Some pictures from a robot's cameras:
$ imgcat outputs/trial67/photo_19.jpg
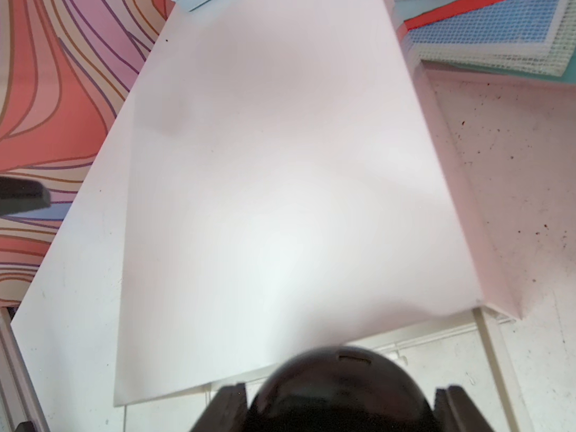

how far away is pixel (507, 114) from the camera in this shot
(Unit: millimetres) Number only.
223
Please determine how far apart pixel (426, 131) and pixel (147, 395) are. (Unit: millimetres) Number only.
143
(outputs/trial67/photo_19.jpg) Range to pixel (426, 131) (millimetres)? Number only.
108
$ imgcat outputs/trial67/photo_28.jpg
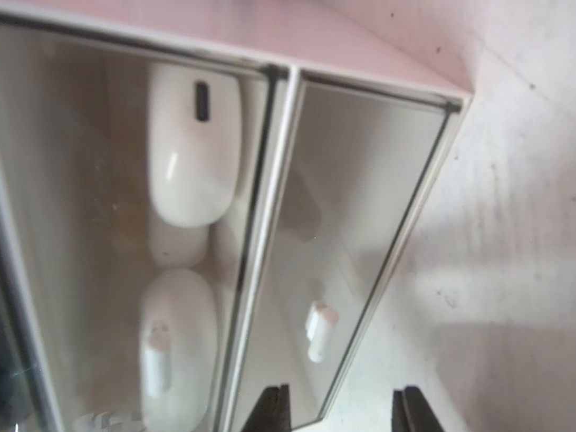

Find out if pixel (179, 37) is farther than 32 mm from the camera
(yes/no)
yes
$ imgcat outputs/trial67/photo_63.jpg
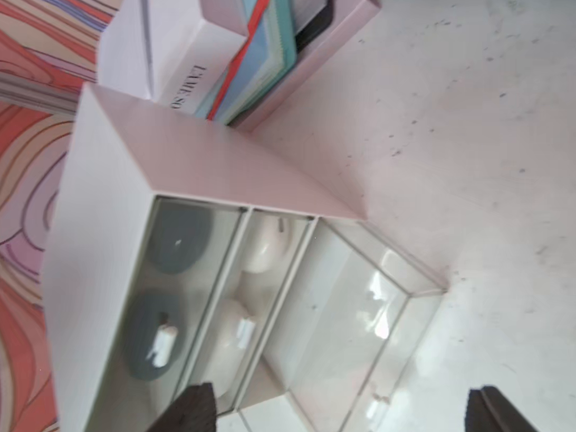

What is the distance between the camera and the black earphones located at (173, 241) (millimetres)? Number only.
187
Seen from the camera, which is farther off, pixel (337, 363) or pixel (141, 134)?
pixel (337, 363)
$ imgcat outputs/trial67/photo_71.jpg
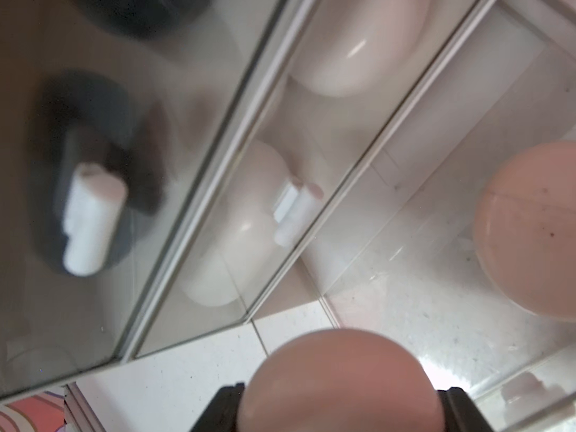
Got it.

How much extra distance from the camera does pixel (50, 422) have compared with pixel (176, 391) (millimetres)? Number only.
280
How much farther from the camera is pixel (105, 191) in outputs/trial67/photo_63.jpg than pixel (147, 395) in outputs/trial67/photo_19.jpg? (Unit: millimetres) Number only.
63
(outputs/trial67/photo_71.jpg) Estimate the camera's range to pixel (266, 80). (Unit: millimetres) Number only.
73
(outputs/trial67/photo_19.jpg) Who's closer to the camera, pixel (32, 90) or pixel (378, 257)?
pixel (378, 257)
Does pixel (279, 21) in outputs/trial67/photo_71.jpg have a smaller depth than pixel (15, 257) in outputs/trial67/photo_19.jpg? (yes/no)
yes
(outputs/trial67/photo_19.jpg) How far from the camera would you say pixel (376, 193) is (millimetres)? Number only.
113
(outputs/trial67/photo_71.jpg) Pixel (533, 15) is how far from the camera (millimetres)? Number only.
110
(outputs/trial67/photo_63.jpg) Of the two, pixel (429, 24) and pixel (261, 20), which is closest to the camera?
pixel (429, 24)
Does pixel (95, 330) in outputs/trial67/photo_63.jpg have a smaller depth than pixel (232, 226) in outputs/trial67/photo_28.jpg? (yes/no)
no
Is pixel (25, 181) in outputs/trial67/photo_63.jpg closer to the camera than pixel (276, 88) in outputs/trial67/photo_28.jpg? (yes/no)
no
